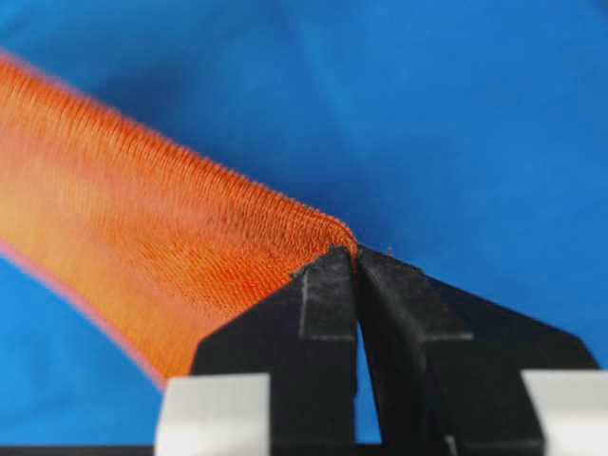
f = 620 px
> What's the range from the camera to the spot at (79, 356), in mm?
approximately 303mm
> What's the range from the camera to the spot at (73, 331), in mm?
approximately 308mm
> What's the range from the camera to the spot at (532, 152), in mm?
approximately 331mm
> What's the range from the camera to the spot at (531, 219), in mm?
approximately 320mm
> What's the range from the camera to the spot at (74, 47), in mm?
approximately 361mm
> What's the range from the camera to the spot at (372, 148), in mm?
approximately 336mm
